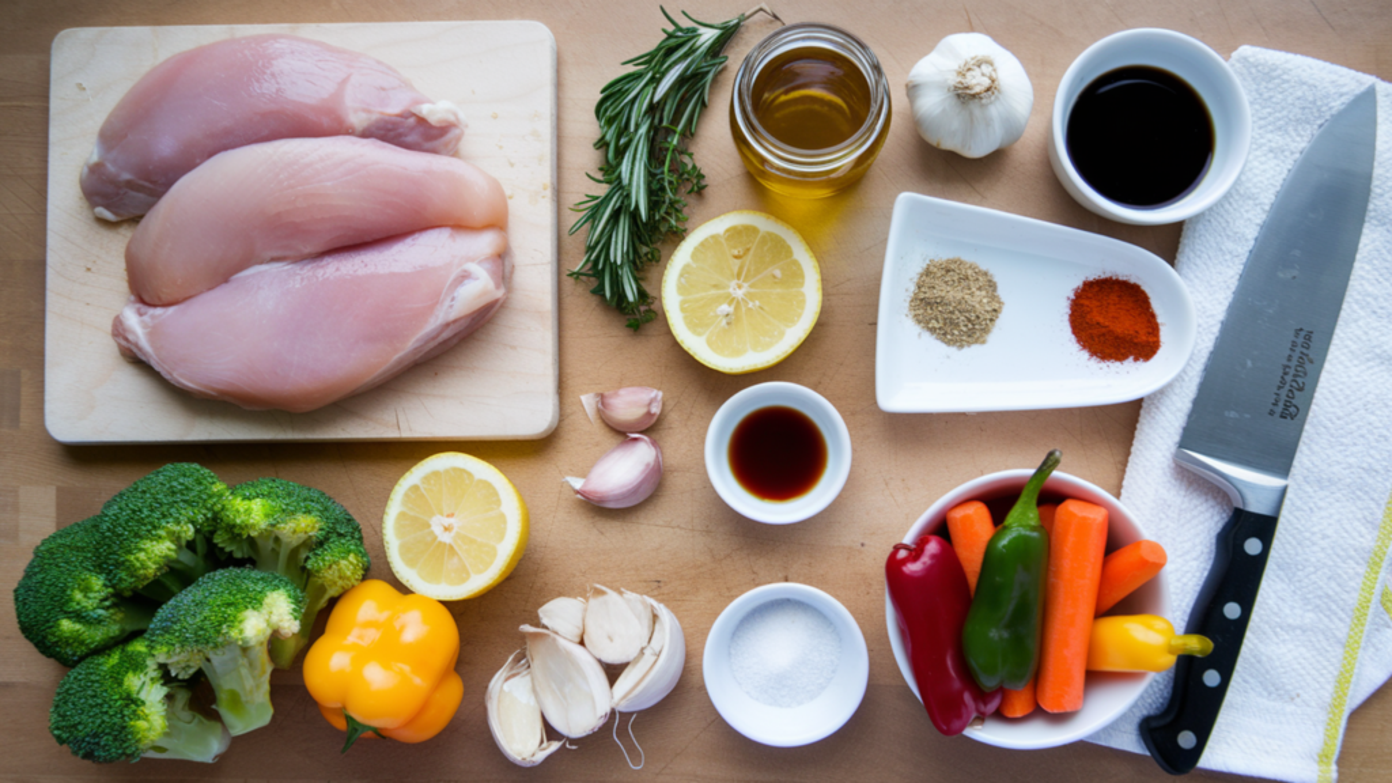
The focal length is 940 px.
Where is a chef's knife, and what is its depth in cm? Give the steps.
Location: (1263, 405)
Opposite edges: (1173, 774), (1369, 89)
Size in pixels = sqrt((1369 - 1173)^2 + (774 - 89)^2) = 712 px
Real size: about 33.1 cm
Depth = focal length * real size / size in pixels = 940 * 33.1 / 712 = 43.7 cm
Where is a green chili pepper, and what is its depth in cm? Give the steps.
Location: (1009, 594)
Opposite edges: (990, 688), (1051, 451)
Size in pixels = sqrt((1051 - 990)^2 + (688 - 451)^2) = 245 px
Real size: about 10.3 cm
Depth = focal length * real size / size in pixels = 940 * 10.3 / 245 = 39.5 cm
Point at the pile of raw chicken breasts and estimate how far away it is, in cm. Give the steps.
Location: (295, 223)
Opposite edges: (95, 157), (505, 290)
Size in pixels = sqrt((505 - 95)^2 + (290 - 157)^2) = 431 px
Real size: about 20.1 cm
Depth = focal length * real size / size in pixels = 940 * 20.1 / 431 = 43.8 cm
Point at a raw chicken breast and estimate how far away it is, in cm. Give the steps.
Location: (324, 321)
Opposite edges: (125, 354), (507, 276)
Size in pixels = sqrt((507 - 125)^2 + (354 - 276)^2) = 390 px
Real size: about 18.1 cm
Depth = focal length * real size / size in pixels = 940 * 18.1 / 390 = 43.6 cm
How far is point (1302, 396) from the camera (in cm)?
43.3
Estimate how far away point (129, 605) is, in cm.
42.5
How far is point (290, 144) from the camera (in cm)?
43.4
